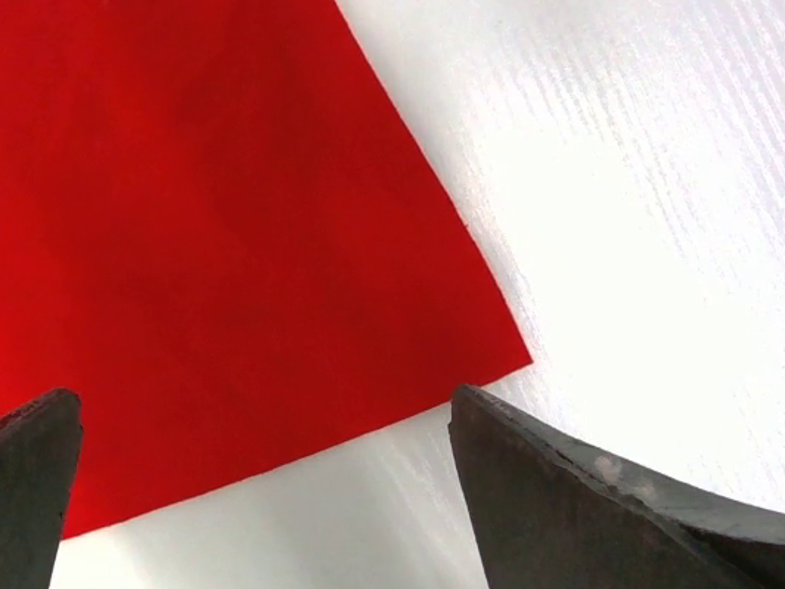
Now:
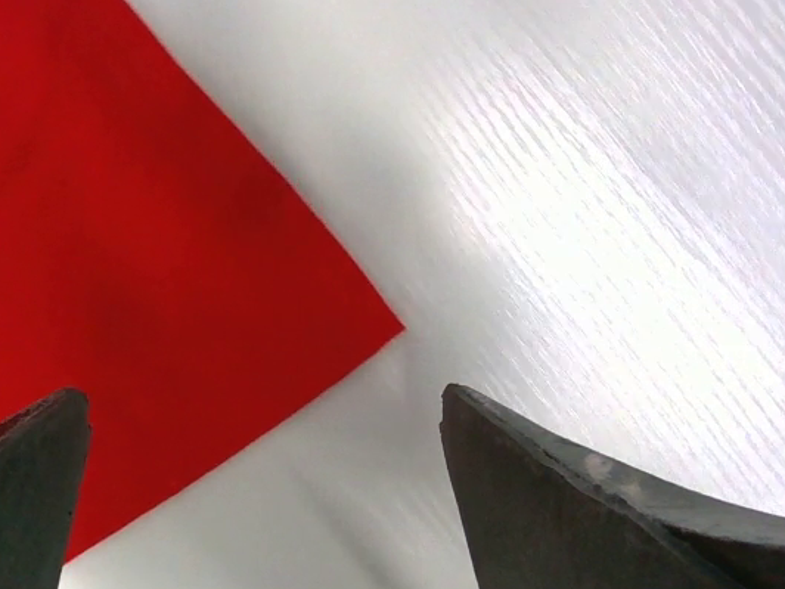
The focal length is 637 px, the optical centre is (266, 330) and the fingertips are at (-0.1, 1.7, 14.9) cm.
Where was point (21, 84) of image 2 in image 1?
[194, 45]
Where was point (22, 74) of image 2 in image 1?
[198, 35]
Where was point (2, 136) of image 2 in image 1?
[162, 94]
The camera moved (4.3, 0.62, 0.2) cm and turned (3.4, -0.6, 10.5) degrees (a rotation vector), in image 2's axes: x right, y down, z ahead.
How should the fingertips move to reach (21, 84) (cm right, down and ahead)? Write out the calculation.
Match in image 1: (194, 45)
Lens distortion: small
With the camera's turn undone = (194, 45) rotated by (-3.4, 0.6, -10.5) degrees = (156, 106)
Parallax in x = 156 - 21 = 135 px
Pixels from centre = 156 - 266 = -110 px
Depth = (focal length · move right - pixels from centre · move ahead) / parallax = (637 · 4.3 - (-110) · 0.2) / 135 = (2739.1 - (-22)) / 135 = 2761.1 / 135 = 20.5 cm
Right of the camera = (x - centre x) · depth / focal length = (21 - 266) · 20.5 / 637 = -7.9 cm
Down from the camera = (y - centre y) · depth / focal length = (84 - 330) · 20.5 / 637 = -7.9 cm
Offset = (right, down, depth) - fingertips = (-7.9, -7.9, 20.5) - (-0.1, 1.7, 14.9) = (-7.8, -9.6, 5.6) cm
Would the fingertips close on that exact spot? no
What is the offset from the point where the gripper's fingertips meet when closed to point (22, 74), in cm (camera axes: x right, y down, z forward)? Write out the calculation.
Match in image 1: (198, 35)
Lens distortion: small
With the camera's turn undone = (198, 35) rotated by (-3.4, 0.6, -10.5) degrees = (158, 96)
Parallax in x = 158 - 22 = 136 px
Pixels from centre = 158 - 266 = -108 px
Depth = (focal length · move right - pixels from centre · move ahead) / parallax = (637 · 4.3 - (-108) · 0.2) / 136 = (2739.1 - (-21.6)) / 136 = 2760.7 / 136 = 20.3 cm
Right of the camera = (x - centre x) · depth / focal length = (22 - 266) · 20.3 / 637 = -7.8 cm
Down from the camera = (y - centre y) · depth / focal length = (74 - 330) · 20.3 / 637 = -8.2 cm
Offset = (right, down, depth) - fingertips = (-7.8, -8.2, 20.3) - (-0.1, 1.7, 14.9) = (-7.7, -9.9, 5.4) cm
Would the fingertips close on that exact spot? no
